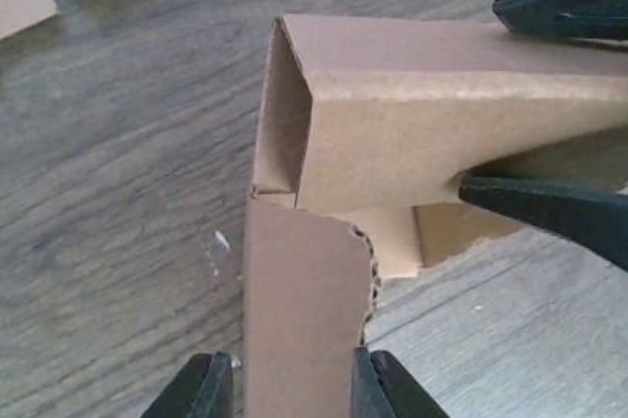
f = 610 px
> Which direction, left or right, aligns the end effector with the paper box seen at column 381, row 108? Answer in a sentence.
The paper box seen at column 381, row 108 lies to the gripper's right.
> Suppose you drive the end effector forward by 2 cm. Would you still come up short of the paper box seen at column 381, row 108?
Yes
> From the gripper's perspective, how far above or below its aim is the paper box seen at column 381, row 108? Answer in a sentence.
In the gripper's frame, the paper box seen at column 381, row 108 sits relative to its pointing line, up or down, at 3 cm up.
